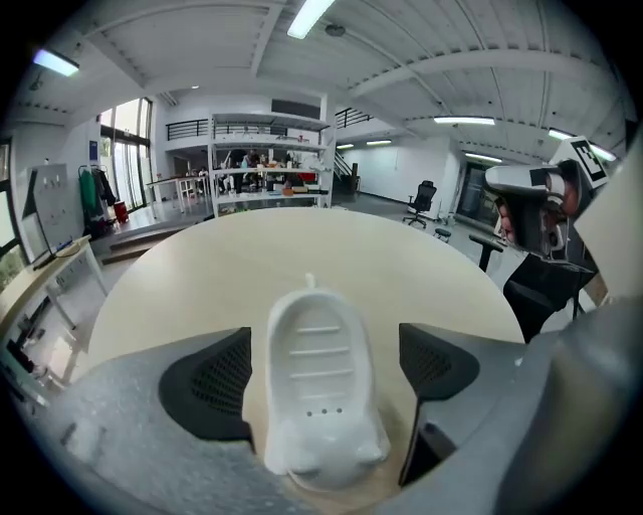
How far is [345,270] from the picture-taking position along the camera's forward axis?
1.126 feet

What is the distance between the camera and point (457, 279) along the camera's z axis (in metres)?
0.31

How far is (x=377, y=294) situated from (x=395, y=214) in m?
4.28

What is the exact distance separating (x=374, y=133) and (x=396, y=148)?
0.95 metres

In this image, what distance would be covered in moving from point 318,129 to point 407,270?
2.98 metres

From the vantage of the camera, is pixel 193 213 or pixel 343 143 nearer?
pixel 193 213

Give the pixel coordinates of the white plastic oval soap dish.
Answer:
[319, 372]

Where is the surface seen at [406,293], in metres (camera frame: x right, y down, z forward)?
(0.170, 0.079, 0.277)

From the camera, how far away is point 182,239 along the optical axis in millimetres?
413

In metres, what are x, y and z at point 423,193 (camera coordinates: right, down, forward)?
(2.586, -1.540, 3.300)

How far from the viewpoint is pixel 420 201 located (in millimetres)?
3398

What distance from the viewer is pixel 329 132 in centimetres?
225.6

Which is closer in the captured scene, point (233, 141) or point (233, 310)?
point (233, 310)

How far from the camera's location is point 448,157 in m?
3.20

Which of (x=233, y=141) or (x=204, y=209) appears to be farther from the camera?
(x=204, y=209)

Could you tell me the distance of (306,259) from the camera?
0.38 metres

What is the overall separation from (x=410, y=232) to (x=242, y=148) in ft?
8.79

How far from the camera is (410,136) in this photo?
3769 millimetres
